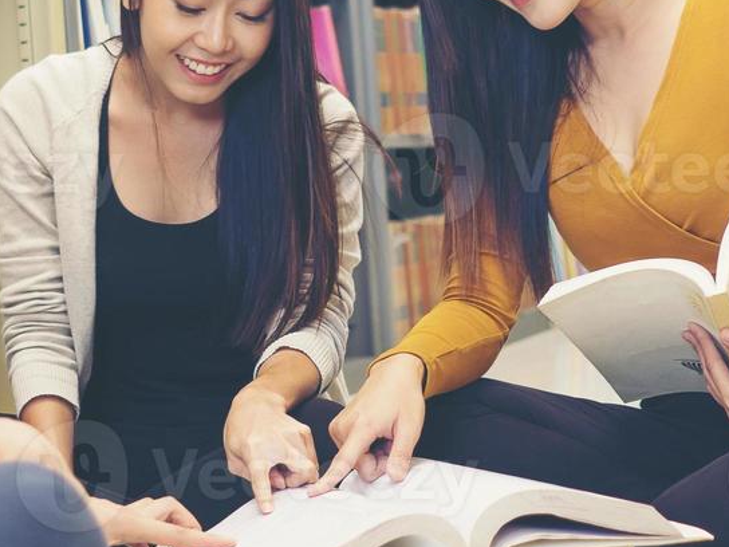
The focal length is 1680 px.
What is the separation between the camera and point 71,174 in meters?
1.74

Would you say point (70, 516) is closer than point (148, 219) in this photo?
Yes

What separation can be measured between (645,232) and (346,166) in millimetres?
321

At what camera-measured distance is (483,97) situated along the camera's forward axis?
5.98ft

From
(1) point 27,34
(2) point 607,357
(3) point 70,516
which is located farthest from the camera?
(1) point 27,34

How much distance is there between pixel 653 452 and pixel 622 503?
0.36 m

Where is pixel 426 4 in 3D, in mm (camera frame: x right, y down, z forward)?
(66, -290, 1831)

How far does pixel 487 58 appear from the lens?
1817 millimetres

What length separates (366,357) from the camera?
337cm

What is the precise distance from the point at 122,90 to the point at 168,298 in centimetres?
23

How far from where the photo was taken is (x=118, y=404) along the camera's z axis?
180 cm

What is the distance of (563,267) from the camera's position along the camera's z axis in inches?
190

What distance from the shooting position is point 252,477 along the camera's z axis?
1.50 metres

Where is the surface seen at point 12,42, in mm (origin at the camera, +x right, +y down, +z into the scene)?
(-488, -321, 2298)

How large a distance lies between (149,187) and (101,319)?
0.15 metres

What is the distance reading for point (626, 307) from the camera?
153 cm

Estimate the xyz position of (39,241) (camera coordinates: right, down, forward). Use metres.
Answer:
(-0.34, -0.03, 1.75)

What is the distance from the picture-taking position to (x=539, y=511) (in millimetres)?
1386

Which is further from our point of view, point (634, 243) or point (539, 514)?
point (634, 243)

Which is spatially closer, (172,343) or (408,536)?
(408,536)

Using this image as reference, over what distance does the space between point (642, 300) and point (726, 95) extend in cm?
29

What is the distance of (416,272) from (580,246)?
1886 millimetres

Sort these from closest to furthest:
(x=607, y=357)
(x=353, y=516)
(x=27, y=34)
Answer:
(x=353, y=516)
(x=607, y=357)
(x=27, y=34)
